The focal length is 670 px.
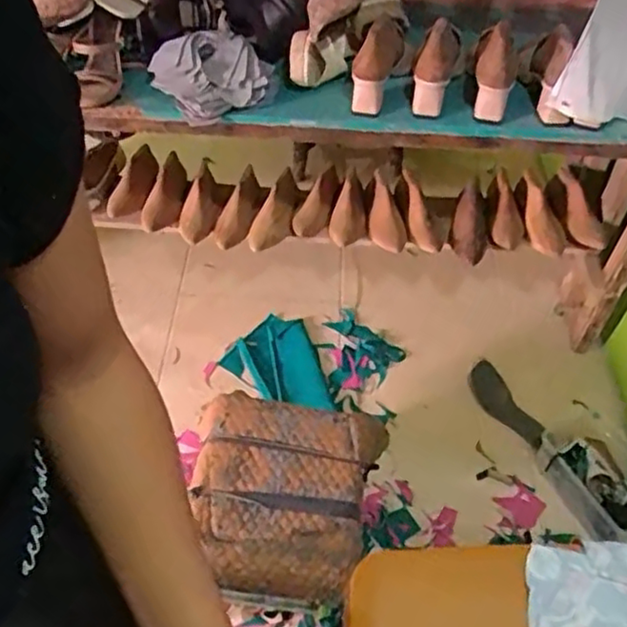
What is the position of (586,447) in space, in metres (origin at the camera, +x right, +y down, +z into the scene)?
(0.573, 0.281, 1.400)

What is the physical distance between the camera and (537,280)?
1.734m

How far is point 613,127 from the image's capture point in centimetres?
112.1

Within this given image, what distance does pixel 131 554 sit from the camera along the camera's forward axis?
0.394 meters

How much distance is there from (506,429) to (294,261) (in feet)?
2.370

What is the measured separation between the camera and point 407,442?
4.672ft

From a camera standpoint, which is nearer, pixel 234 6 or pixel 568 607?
pixel 568 607

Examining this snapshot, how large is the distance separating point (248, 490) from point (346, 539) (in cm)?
17.3

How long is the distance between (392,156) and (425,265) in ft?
1.747

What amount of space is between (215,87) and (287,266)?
76.7cm

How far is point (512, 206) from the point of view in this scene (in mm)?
1579

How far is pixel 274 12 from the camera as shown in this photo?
3.709 ft

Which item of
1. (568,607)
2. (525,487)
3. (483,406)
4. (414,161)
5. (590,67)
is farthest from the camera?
(414,161)

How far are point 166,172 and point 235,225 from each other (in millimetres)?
216

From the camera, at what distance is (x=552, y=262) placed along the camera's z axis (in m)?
1.736

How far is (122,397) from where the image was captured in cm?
40.2

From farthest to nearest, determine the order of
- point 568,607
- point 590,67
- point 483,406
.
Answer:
point 483,406 > point 590,67 > point 568,607

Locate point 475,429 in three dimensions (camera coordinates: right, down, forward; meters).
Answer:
(0.350, 0.249, 1.438)

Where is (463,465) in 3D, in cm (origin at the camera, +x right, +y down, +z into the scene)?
(31.4, 31.8, 139.7)

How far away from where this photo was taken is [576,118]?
1096mm

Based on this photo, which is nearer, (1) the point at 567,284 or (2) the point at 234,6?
(2) the point at 234,6

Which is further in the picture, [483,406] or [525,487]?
[483,406]

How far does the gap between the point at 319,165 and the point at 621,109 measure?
3.141 ft
